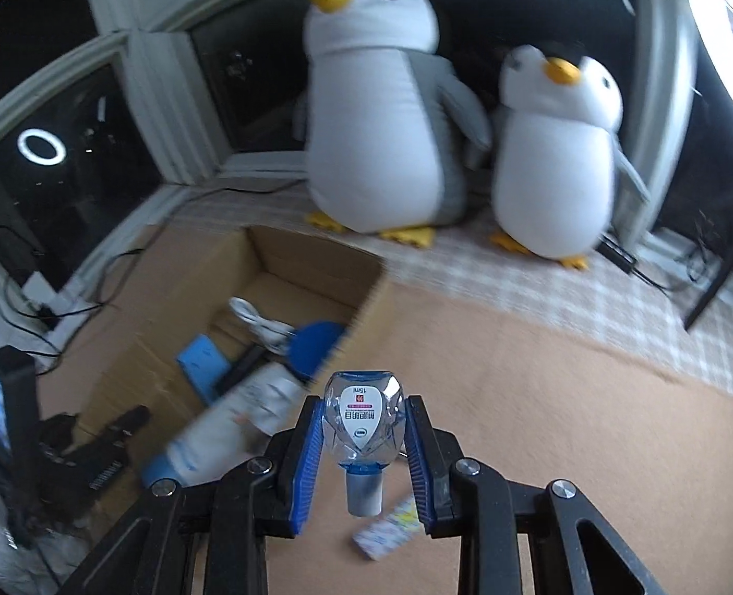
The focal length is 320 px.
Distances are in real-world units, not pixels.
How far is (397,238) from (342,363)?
0.18 meters

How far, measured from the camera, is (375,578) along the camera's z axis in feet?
0.47

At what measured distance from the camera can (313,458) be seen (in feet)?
0.29

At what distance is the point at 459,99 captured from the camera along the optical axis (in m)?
0.24

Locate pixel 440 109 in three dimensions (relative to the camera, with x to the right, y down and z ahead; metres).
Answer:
(0.067, -0.172, 0.252)

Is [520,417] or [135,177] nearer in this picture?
[520,417]

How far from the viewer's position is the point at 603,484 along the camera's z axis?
0.15m

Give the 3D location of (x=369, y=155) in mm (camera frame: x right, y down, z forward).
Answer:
(3, -129, 271)

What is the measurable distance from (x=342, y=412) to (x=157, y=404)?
0.764ft

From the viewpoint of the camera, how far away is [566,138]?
0.20m

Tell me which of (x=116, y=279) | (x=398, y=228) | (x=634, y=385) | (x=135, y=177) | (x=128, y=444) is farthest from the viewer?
(x=135, y=177)

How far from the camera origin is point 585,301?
0.25 meters

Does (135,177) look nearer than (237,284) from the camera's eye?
No

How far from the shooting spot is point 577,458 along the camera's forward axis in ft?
0.56

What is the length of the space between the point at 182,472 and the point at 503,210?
0.34m

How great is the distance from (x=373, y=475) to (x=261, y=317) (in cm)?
19.1

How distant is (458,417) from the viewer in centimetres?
20.9

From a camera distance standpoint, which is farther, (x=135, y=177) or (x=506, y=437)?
(x=135, y=177)

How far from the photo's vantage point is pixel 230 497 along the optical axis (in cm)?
5.8

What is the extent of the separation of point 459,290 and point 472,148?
0.14 m

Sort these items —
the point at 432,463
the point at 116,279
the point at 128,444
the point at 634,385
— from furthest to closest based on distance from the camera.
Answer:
the point at 116,279
the point at 128,444
the point at 634,385
the point at 432,463

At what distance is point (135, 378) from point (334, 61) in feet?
1.09

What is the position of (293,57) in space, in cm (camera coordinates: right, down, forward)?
(-10.1, -34.5, 35.5)
